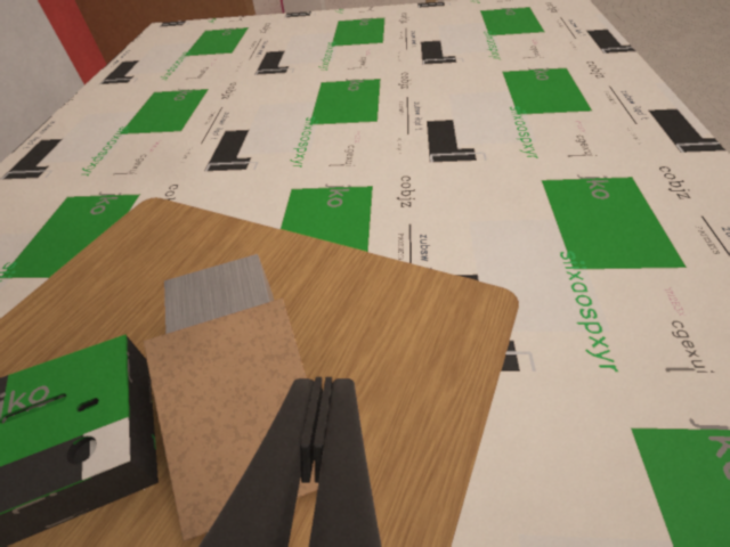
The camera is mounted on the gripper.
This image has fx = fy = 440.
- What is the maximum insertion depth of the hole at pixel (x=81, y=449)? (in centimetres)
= 0.6
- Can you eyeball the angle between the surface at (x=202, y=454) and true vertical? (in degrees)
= 64
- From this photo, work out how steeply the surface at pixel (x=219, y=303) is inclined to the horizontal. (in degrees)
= 0
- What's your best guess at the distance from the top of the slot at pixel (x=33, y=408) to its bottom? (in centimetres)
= 0.3
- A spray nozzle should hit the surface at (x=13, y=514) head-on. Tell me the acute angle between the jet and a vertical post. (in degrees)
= 89
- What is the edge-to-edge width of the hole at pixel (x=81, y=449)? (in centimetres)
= 1.3
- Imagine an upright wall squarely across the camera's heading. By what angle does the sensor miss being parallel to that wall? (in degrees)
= 47
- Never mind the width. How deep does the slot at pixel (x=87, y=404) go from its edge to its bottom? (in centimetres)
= 0.5
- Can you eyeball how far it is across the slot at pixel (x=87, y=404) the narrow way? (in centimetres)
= 0.5
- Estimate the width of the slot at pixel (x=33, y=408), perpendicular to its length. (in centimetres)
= 0.5
